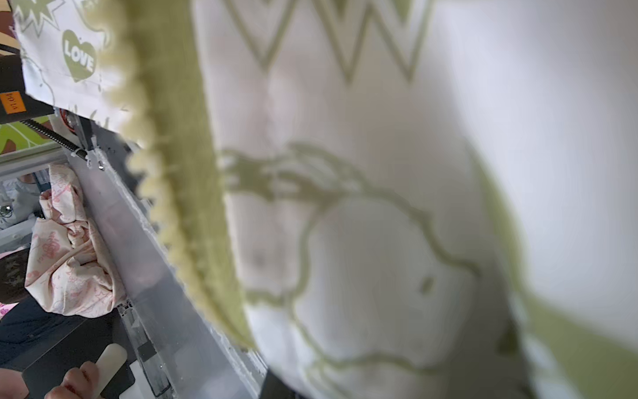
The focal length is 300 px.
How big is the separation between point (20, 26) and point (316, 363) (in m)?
0.236

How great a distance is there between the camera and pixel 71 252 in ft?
1.804

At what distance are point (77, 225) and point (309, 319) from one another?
0.715 meters

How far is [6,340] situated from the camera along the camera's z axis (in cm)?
86.5

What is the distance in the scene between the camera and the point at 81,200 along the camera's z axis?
0.574m

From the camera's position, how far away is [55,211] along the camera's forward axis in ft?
1.942

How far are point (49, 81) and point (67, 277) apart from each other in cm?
49.0

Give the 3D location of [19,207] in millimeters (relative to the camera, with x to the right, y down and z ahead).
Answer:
(-1080, 29, 982)

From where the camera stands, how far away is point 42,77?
163mm

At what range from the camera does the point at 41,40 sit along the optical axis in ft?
0.507

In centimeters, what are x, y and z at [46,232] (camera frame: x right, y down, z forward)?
(-53.3, 6.0, 54.1)

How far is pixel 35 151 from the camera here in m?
0.536

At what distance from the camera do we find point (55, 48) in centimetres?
15.5

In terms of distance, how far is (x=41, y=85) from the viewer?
0.542ft

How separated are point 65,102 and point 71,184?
1.631 feet

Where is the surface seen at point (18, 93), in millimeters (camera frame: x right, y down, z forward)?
(-314, -103, 275)
